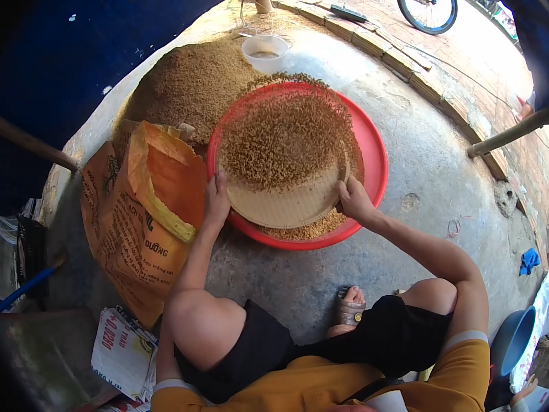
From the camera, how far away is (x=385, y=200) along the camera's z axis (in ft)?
2.008

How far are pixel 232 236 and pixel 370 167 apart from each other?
1.467 ft

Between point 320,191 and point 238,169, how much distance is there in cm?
16.9

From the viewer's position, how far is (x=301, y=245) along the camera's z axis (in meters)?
0.467

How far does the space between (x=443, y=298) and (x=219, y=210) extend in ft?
1.290

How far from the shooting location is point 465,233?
568mm

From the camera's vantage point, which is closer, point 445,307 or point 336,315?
point 445,307

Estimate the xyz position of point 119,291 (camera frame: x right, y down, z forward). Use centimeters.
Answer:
(-57.4, 30.9, 56.6)

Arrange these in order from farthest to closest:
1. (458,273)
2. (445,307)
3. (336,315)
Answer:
1. (336,315)
2. (458,273)
3. (445,307)

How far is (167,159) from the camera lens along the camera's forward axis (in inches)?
20.41

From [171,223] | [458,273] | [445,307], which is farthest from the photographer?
[171,223]

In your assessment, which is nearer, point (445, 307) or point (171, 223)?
point (445, 307)

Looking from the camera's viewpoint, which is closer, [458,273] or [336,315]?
[458,273]

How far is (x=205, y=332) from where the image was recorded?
213 millimetres

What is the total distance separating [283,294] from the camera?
0.568m

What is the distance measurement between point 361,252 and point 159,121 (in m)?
0.762

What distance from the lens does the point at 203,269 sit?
0.370 metres

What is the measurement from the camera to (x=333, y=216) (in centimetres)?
52.7

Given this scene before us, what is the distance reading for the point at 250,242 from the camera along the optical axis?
0.607 meters

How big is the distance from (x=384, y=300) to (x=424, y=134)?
72.8 cm

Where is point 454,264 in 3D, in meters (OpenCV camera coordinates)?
(0.292, 0.097, 0.242)

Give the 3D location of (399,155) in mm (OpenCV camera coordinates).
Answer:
(444, -182, 642)

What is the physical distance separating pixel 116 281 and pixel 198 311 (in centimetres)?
60.4
